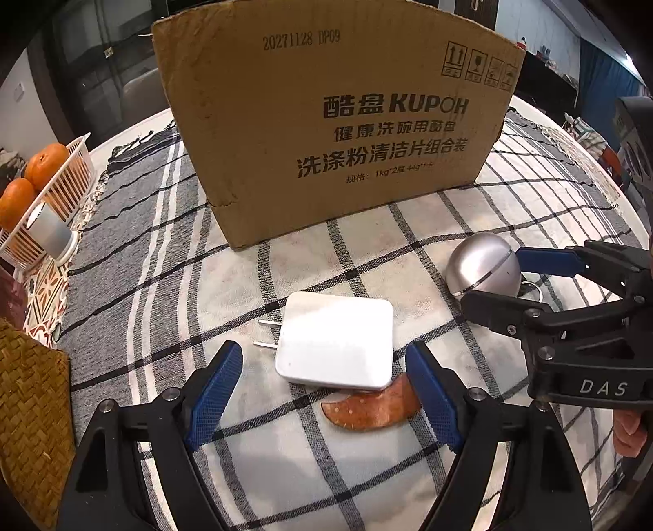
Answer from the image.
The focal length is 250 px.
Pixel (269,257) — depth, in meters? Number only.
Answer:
0.165
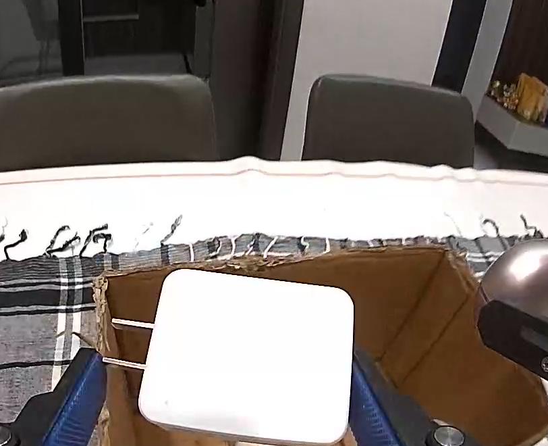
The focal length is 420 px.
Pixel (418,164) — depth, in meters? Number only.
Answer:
0.740
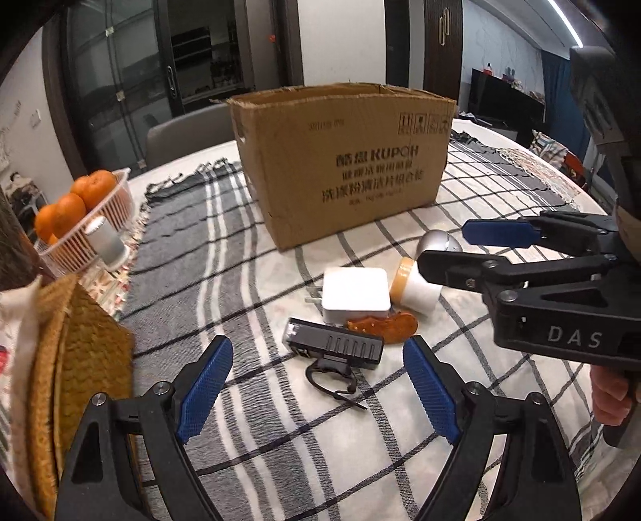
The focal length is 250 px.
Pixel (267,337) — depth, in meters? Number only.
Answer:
0.196
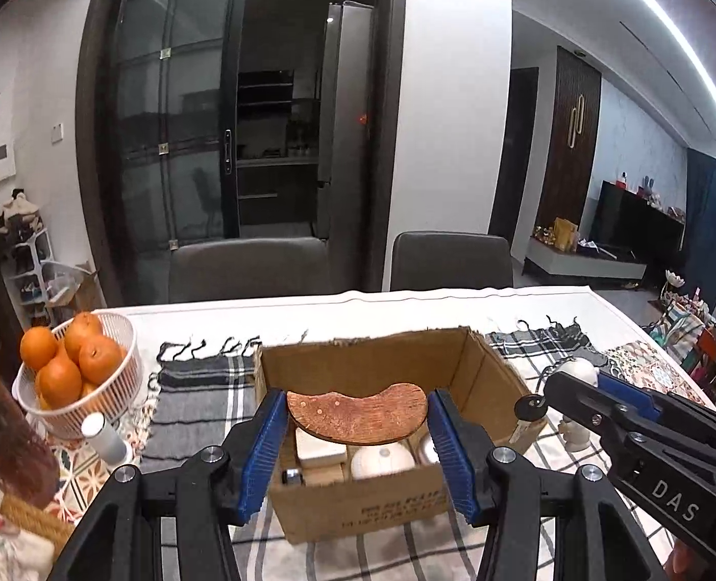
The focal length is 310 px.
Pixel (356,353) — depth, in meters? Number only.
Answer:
0.309
